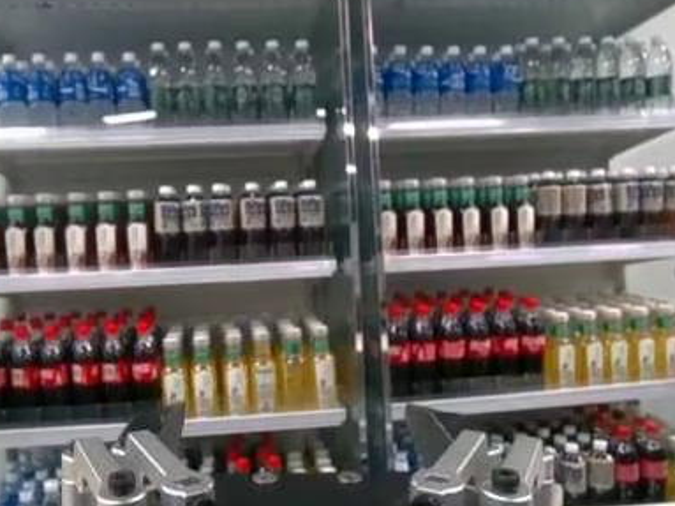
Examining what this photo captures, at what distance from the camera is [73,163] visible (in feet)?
5.005

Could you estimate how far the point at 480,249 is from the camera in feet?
5.089

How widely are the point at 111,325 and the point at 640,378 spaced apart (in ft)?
4.395

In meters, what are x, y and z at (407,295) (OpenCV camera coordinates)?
(0.201, 0.127, 1.763)

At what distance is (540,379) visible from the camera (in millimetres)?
1548

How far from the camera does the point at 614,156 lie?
1.907 metres

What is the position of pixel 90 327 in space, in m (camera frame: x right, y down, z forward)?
(-0.592, 0.177, 1.324)

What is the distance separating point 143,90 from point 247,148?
301 mm

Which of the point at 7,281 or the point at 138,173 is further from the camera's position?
the point at 138,173

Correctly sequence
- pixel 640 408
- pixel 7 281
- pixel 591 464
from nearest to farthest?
pixel 7 281
pixel 591 464
pixel 640 408

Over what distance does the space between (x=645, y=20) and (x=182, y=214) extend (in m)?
1.407

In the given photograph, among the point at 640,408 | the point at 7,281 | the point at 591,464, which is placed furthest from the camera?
the point at 640,408

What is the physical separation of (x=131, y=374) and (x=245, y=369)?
272mm

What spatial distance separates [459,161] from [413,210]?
342 millimetres

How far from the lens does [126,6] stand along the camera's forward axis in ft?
4.851

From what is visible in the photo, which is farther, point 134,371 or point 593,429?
point 593,429

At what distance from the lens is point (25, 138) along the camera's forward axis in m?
1.334

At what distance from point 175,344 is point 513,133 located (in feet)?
3.282

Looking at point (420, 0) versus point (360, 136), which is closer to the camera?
point (360, 136)

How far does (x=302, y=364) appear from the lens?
1.413 meters

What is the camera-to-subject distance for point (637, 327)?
5.218ft

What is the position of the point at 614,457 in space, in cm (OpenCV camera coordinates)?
(68.6, 51.4, 153.2)

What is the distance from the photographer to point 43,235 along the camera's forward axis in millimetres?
1299
